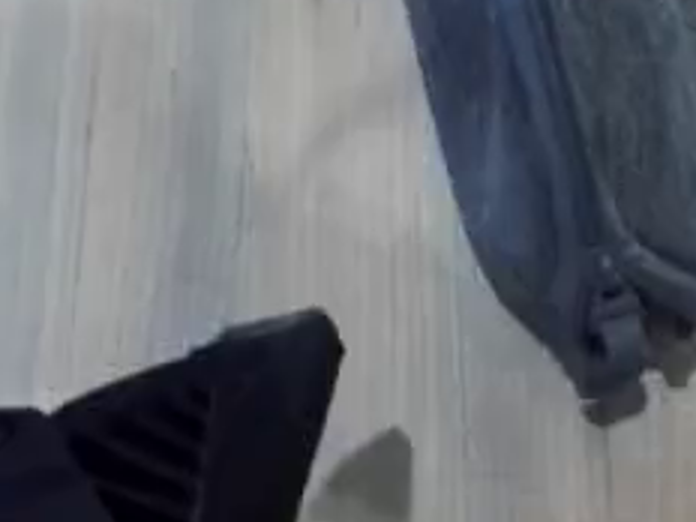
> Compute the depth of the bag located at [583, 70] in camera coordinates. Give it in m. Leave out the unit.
0.226
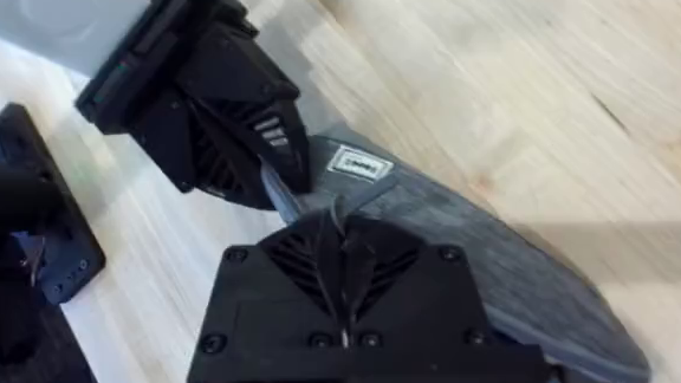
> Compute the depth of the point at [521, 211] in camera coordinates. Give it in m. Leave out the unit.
0.279
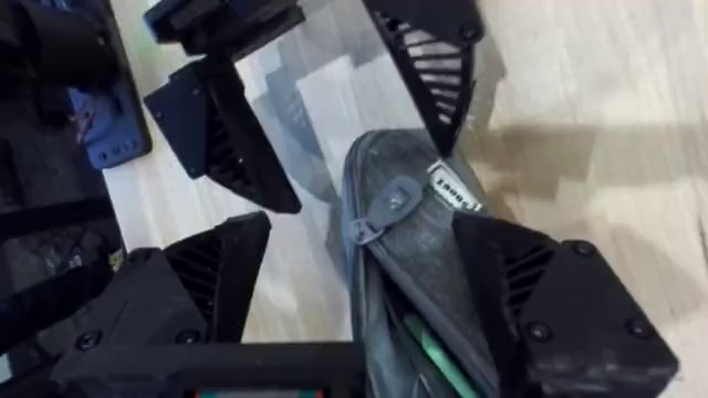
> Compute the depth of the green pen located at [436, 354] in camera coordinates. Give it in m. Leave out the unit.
0.262
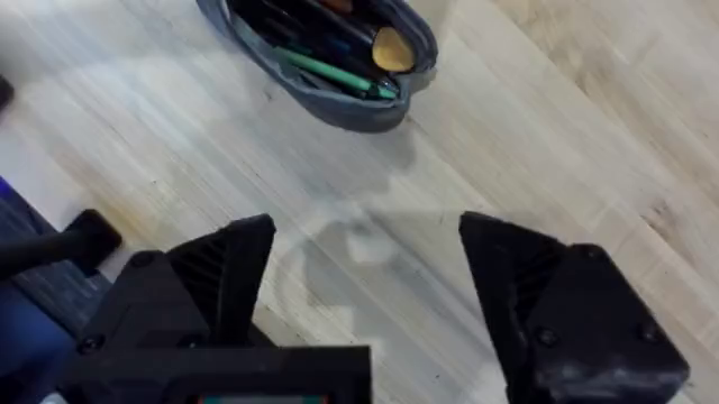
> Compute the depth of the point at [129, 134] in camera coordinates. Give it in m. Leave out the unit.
0.395
